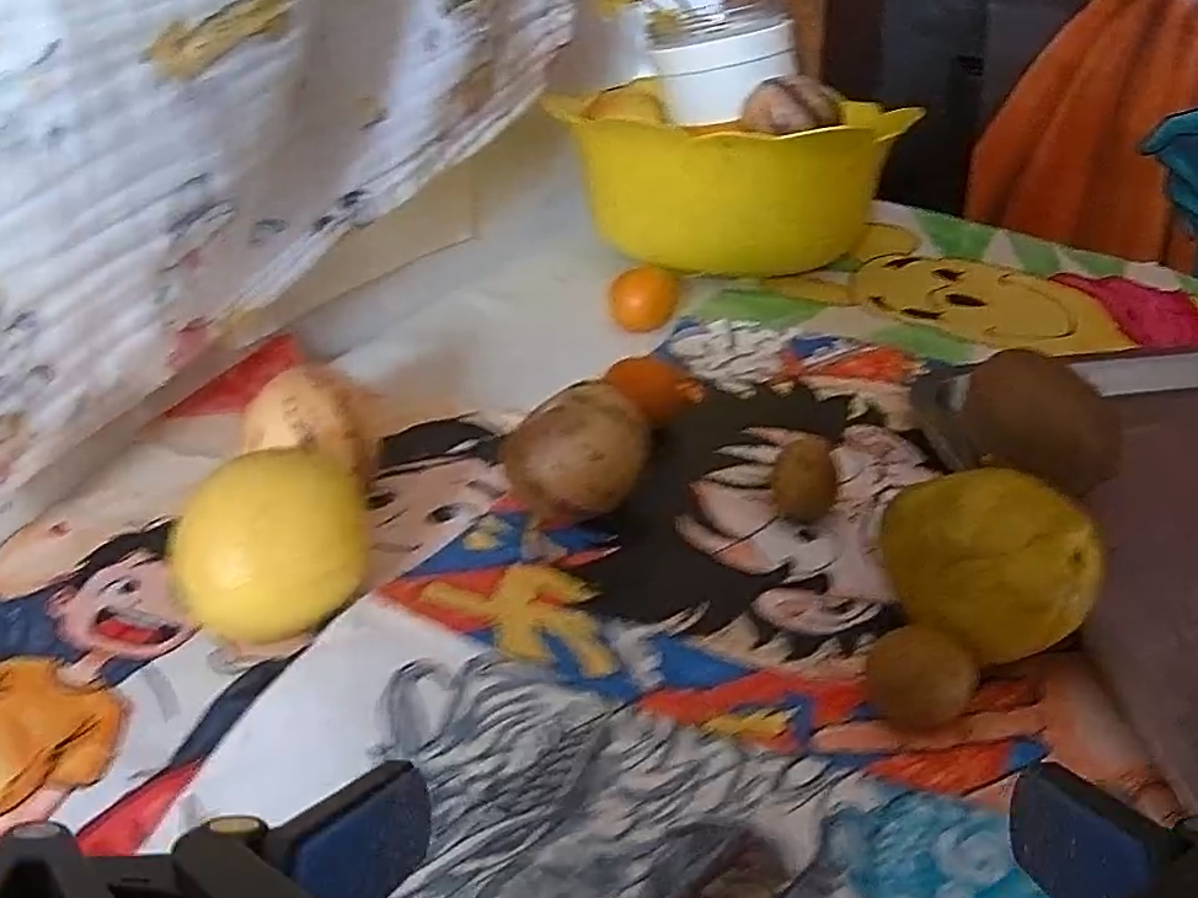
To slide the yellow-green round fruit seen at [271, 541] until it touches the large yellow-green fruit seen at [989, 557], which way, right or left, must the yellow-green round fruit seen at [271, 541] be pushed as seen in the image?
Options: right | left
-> right
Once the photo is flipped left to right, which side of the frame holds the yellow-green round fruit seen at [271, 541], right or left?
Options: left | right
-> right
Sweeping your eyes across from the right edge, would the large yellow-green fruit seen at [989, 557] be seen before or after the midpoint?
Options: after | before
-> before
